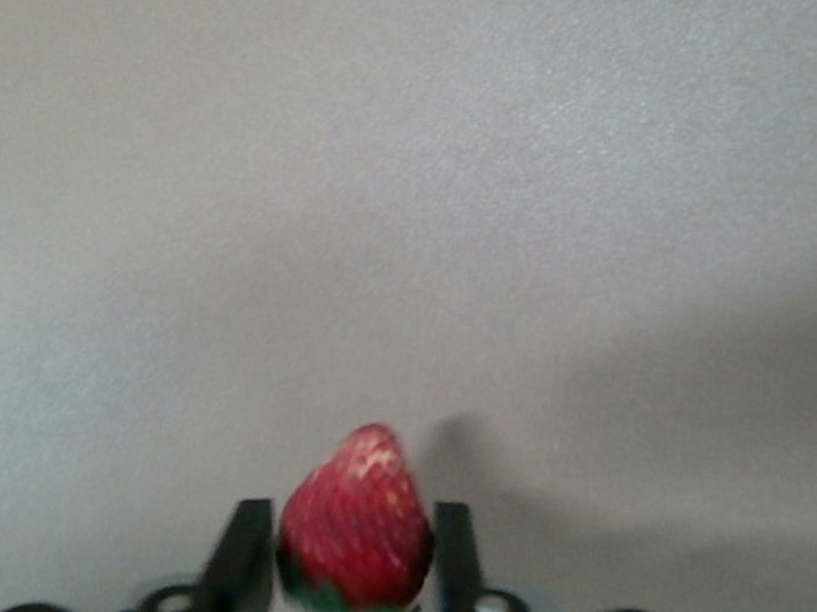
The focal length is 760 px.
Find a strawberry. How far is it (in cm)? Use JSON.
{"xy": [354, 530], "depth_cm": 14.4}
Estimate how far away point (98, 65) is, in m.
0.221
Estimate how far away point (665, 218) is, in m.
0.155
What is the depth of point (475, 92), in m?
0.172
